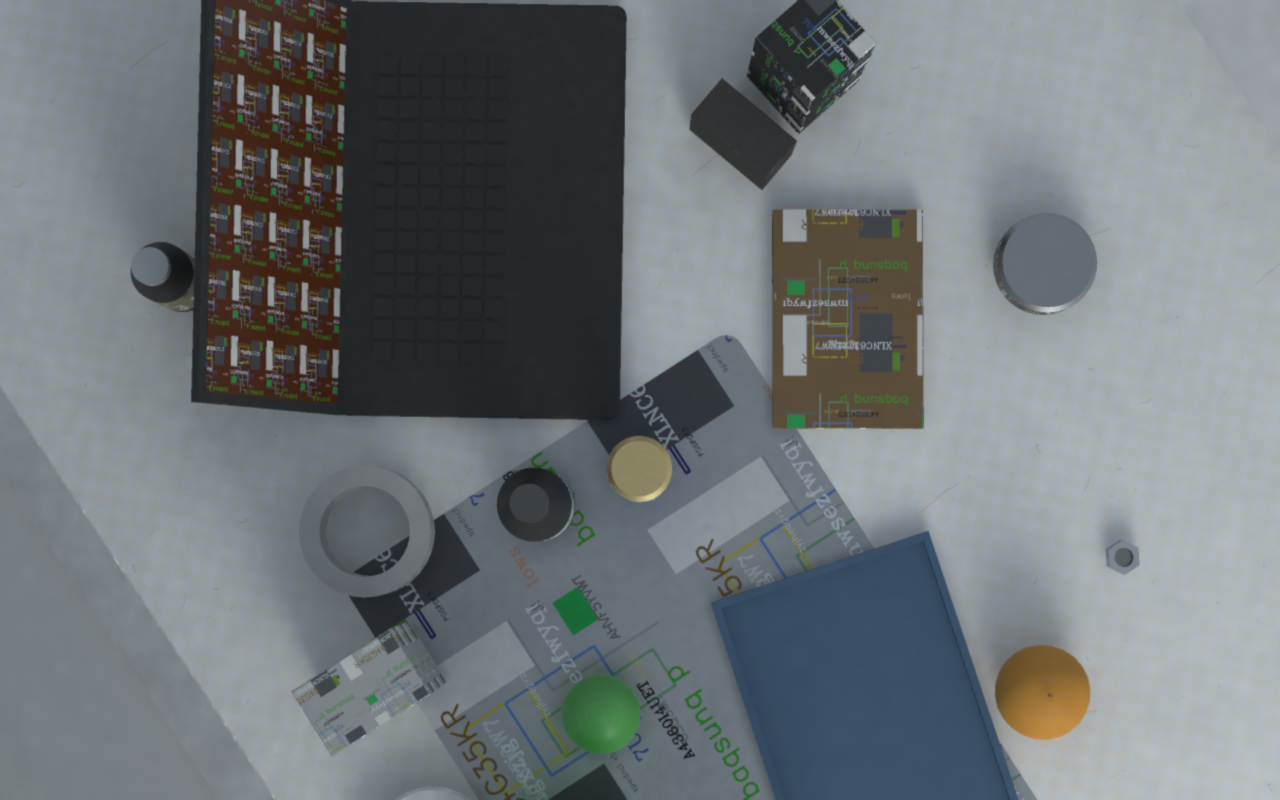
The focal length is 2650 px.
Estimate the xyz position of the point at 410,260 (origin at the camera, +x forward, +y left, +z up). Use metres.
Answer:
(2.264, 0.196, 0.119)

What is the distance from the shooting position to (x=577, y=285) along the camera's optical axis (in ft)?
7.428

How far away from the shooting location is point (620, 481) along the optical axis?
2.134 meters

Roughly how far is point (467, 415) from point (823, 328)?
0.313 metres

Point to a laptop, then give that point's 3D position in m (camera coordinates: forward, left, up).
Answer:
(410, 208), at (2.267, 0.197, 0.164)

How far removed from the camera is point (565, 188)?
7.442 ft

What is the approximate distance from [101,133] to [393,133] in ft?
0.832

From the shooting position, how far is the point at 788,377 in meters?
2.260

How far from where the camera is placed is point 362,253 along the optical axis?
7.433 feet

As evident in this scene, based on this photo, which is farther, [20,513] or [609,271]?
[20,513]

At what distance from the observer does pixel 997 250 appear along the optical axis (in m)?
2.256

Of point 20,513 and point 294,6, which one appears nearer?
point 294,6

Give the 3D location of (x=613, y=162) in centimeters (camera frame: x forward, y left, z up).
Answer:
(226.9, 2.3, 20.4)

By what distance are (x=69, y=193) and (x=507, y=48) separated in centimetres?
39.8

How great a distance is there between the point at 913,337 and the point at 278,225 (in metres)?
0.546

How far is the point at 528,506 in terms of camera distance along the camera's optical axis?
2036mm

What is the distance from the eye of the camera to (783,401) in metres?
2.259
